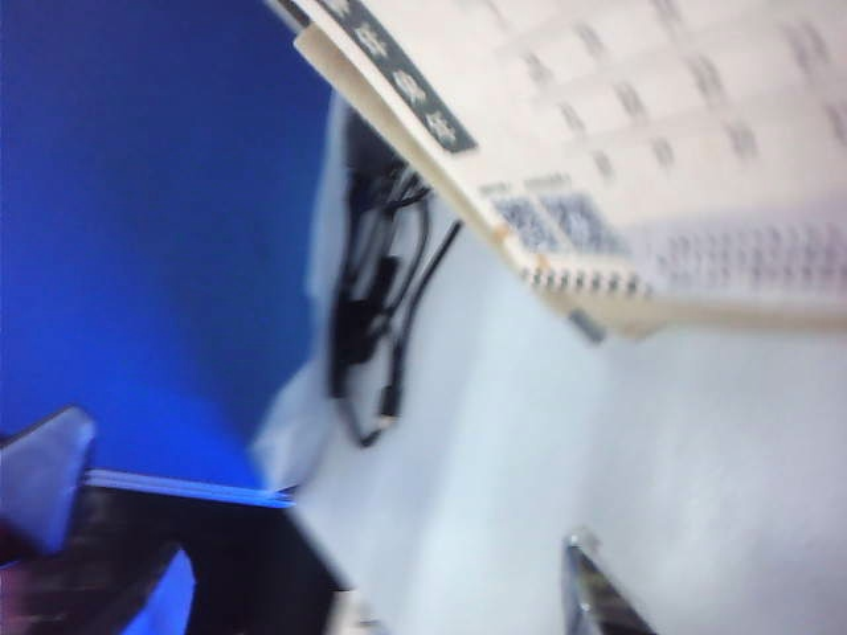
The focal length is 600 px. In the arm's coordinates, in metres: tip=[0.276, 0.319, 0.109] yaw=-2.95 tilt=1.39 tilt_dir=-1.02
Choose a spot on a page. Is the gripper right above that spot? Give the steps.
Page: pixel (662, 147)
Going straight down, the gripper lands at: (760, 611)
Error right in the picture ≈ 0.054 m (as if seen from straight overhead; perspective puts the point's pixel left of the landing spot)
Error up in the picture ≈ 0.053 m
Picture right, in the arm's axes = (cos(yaw), sin(yaw)) = (cos(-2.95), sin(-2.95)) = (-0.982, -0.190)
Picture up, in the arm's axes = (-sin(yaw), cos(yaw)) = (0.190, -0.982)
Move = error right · picture right + error up · picture up = 0.054 · (-0.982, -0.190) + 0.053 · (0.190, -0.982) = (-0.043, -0.062) m
Target = tip + move = (0.276, 0.319) + (-0.043, -0.062) = (0.233, 0.257) m
Length of the move = √((-0.043)² + (-0.062)²) = 0.075 m
Lined up (within 0.02 m)? 0.075 ≥ 0.02, so no
